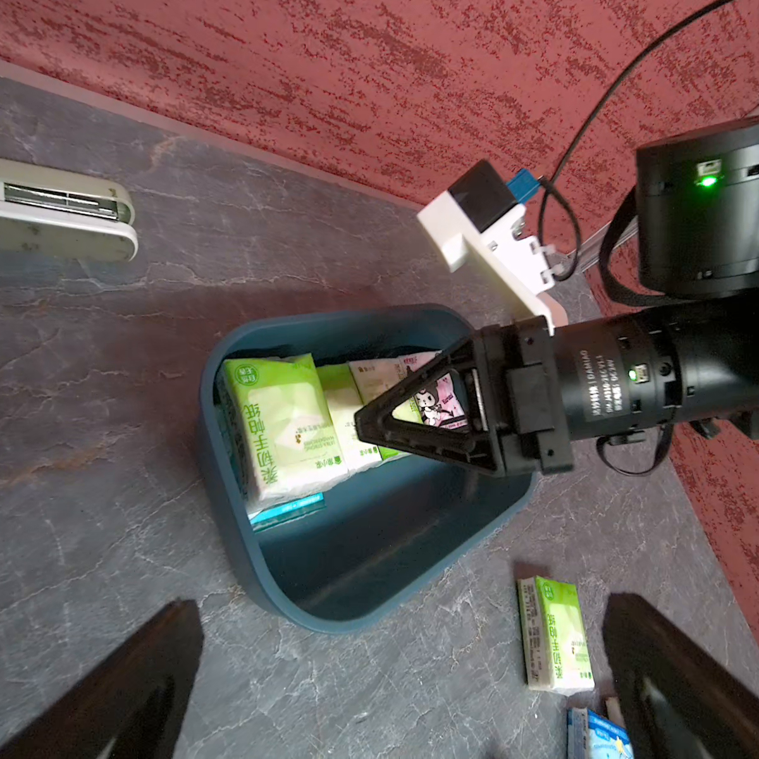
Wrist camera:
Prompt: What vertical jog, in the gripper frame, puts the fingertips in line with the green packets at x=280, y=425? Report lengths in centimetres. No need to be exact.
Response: It's 4 centimeters down in the gripper's frame.

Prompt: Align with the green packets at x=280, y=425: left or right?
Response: Left, no doubt.

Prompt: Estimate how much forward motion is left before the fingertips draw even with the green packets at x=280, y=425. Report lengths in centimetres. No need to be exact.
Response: It's 13 centimeters.

